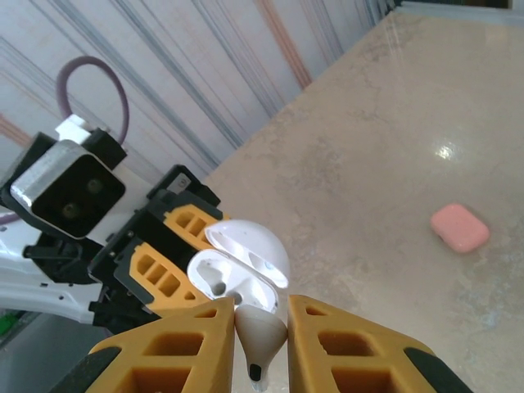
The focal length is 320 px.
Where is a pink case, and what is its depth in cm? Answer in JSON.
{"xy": [459, 228], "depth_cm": 37.4}
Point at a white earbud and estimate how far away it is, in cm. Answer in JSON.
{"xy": [260, 338], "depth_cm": 9.2}
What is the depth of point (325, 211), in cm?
51.0
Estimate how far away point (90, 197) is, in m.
0.18
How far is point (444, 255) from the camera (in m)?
0.39
